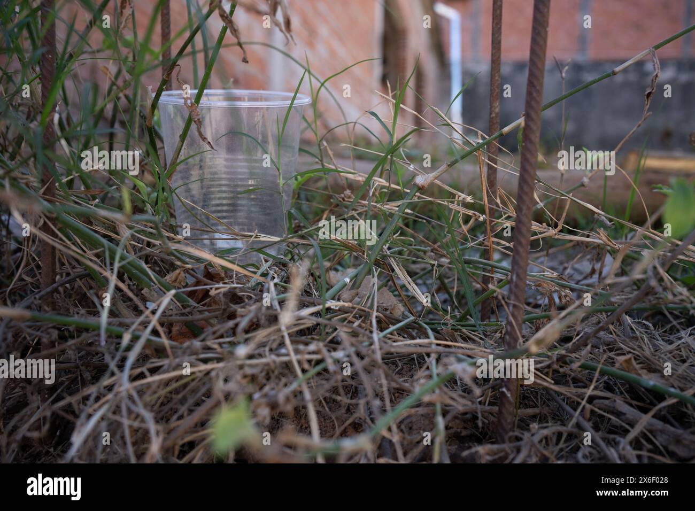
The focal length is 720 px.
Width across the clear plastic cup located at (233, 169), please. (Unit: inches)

Around 3.2 inches, I'd say.

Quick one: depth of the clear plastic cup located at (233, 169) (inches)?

The camera is 13.8 inches from the clear plastic cup located at (233, 169).

